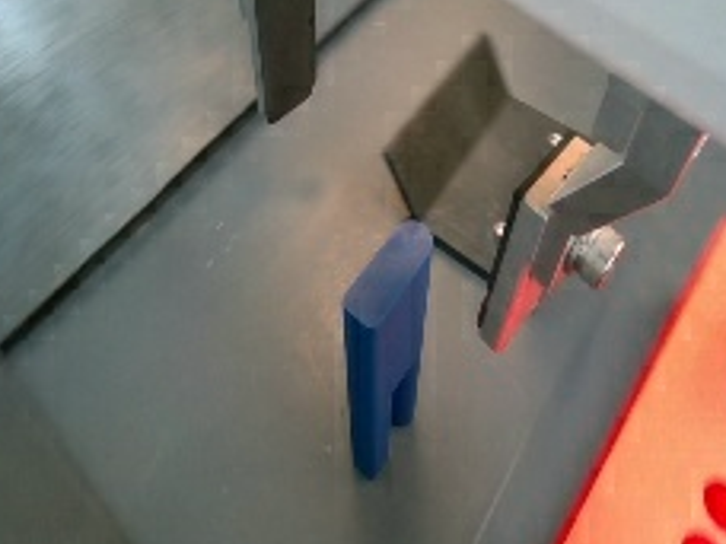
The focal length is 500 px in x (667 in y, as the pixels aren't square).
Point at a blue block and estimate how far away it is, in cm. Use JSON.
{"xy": [383, 313], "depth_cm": 16.5}
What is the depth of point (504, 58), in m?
0.39
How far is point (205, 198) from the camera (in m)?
0.34
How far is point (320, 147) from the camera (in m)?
0.35
